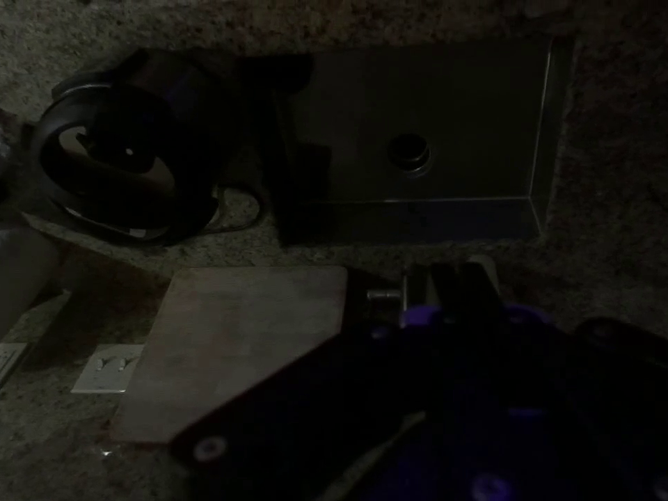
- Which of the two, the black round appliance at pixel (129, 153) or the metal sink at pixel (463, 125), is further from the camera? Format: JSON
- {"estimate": "metal sink"}
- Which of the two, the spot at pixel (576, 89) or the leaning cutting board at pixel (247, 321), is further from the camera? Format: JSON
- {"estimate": "leaning cutting board at pixel (247, 321)"}
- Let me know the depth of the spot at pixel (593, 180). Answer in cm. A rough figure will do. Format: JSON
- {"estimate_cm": 86}
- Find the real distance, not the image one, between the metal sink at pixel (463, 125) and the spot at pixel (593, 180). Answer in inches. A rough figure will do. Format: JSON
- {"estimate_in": 10}
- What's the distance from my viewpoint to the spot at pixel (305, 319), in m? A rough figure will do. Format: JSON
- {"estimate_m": 1.00}
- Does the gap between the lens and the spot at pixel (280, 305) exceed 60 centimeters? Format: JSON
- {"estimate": true}
